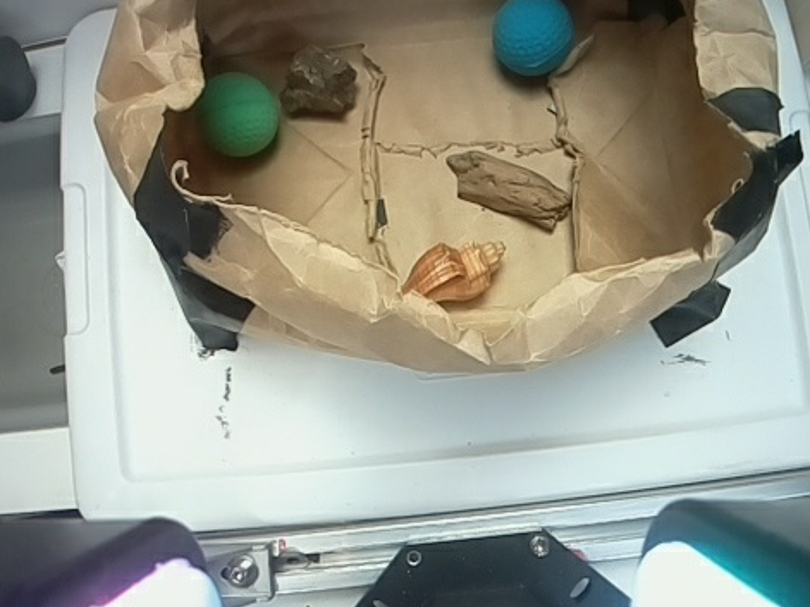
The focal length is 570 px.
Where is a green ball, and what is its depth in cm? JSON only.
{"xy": [238, 117], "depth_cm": 27.5}
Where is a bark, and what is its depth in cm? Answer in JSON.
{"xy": [511, 186], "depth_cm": 29.3}
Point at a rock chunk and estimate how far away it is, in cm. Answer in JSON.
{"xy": [317, 85], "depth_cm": 28.0}
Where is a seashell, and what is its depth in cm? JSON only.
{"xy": [456, 270], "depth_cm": 26.6}
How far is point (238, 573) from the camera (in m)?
0.279
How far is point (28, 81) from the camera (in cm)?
30.6
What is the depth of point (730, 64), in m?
0.192
